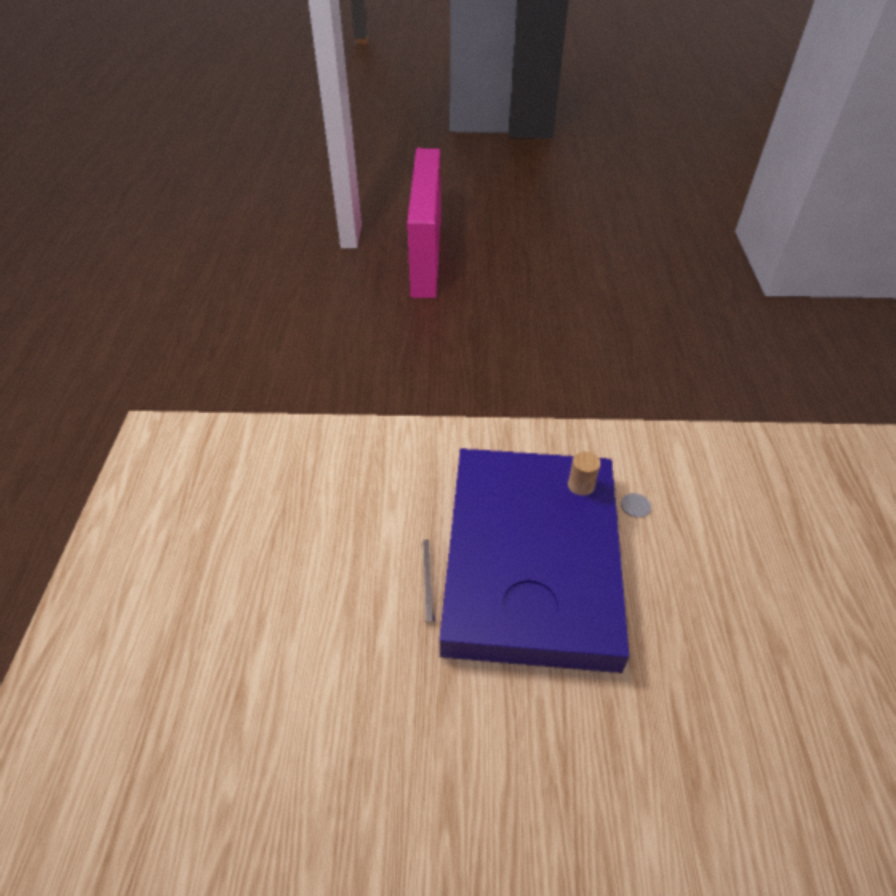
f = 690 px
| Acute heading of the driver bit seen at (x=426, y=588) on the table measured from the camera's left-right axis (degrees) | 87 degrees |
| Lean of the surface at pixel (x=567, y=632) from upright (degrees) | 90 degrees |
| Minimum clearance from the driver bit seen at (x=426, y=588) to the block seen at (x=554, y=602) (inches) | 0.2 in |
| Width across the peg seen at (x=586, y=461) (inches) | 0.8 in |
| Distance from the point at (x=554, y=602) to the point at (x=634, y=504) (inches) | 5.4 in |
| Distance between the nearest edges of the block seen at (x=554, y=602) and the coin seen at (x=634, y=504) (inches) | 0.4 in |
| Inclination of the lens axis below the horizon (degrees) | 48 degrees |
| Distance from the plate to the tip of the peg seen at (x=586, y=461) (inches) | 1.2 in |
